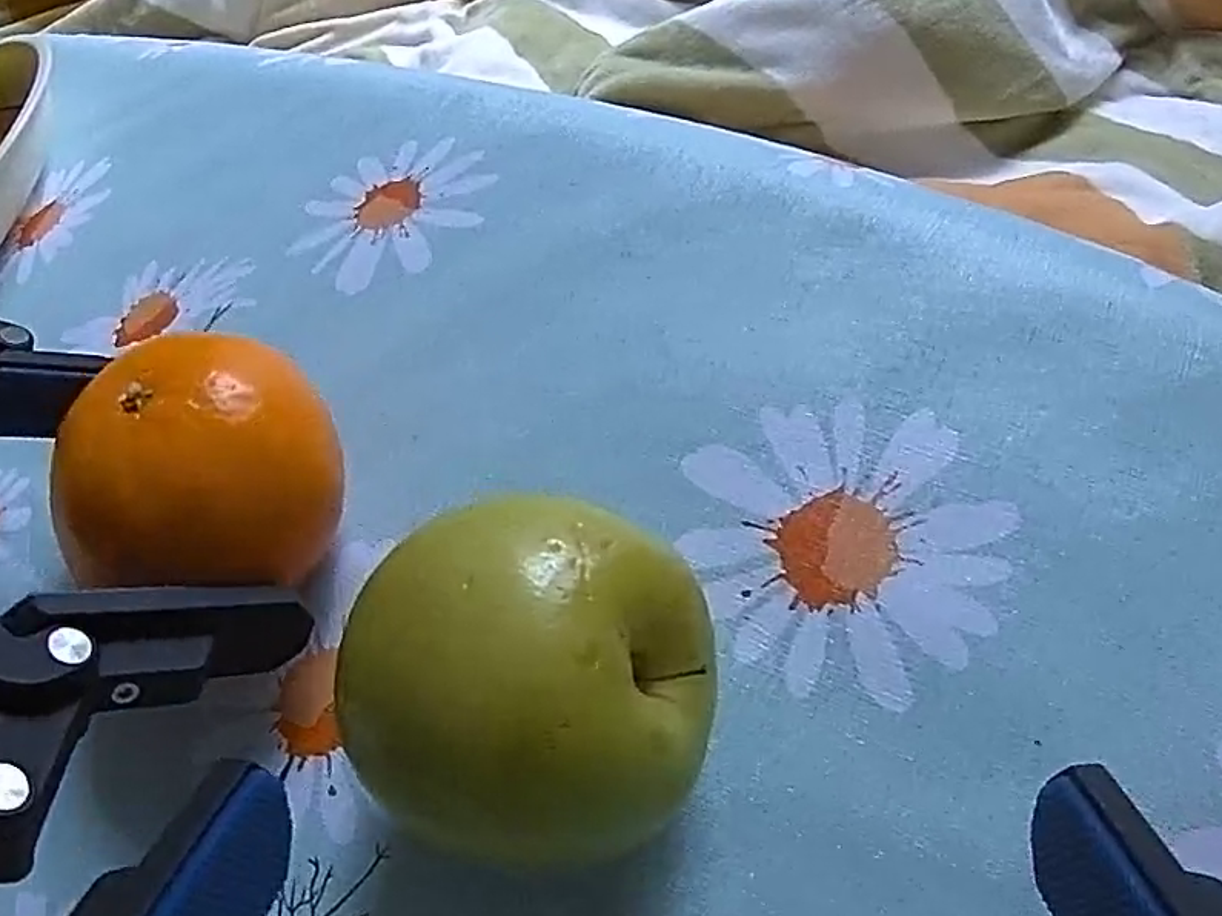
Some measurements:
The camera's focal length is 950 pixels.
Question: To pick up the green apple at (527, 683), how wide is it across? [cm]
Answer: about 5.2 centimeters

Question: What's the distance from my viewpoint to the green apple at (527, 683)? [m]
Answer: about 0.110 meters

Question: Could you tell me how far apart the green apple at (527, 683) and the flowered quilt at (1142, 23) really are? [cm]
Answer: about 61.4 centimeters

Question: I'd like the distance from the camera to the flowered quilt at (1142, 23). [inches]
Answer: about 19.5 inches

